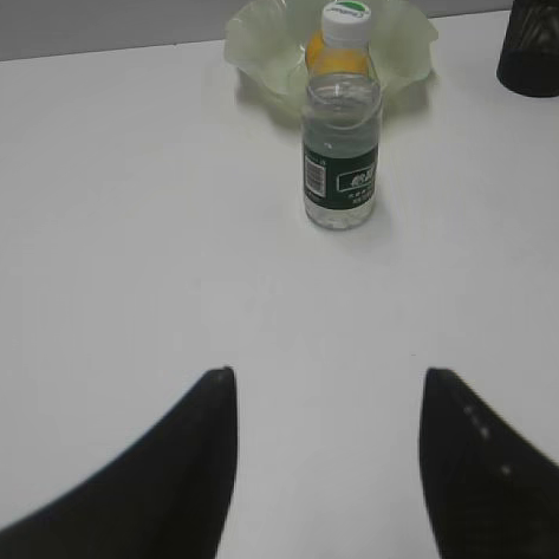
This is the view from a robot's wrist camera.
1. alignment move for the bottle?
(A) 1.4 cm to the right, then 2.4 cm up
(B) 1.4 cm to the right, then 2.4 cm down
A
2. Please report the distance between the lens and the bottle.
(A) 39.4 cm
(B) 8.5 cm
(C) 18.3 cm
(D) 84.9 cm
A
